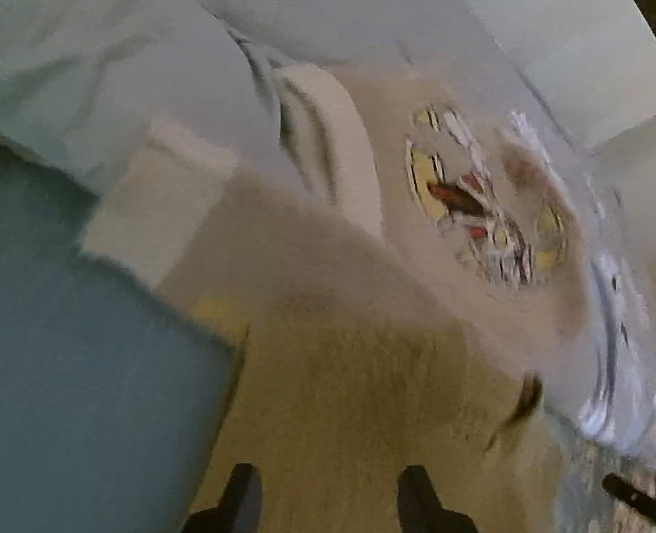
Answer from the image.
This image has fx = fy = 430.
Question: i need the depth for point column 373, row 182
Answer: ~9.7 in

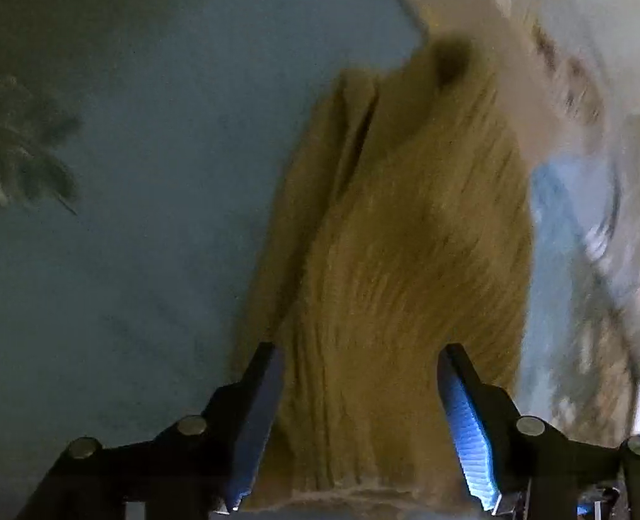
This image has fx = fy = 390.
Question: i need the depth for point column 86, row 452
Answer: ~2.8 in

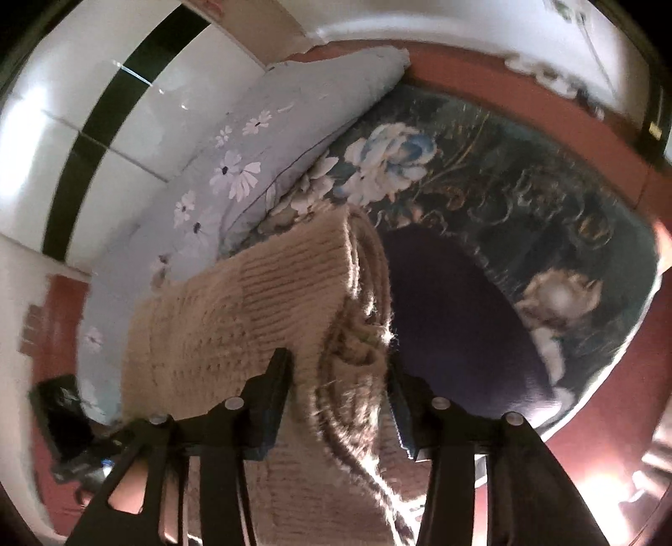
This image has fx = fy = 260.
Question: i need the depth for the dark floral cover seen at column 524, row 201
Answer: ~10.6 in

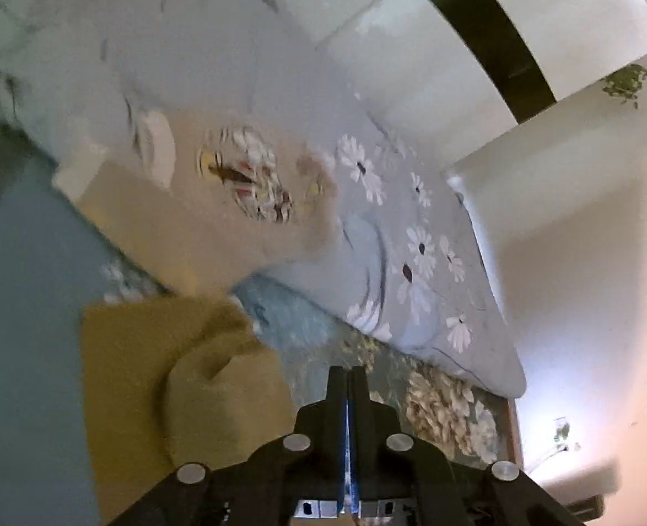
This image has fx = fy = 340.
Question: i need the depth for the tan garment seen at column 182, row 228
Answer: ~15.6 in

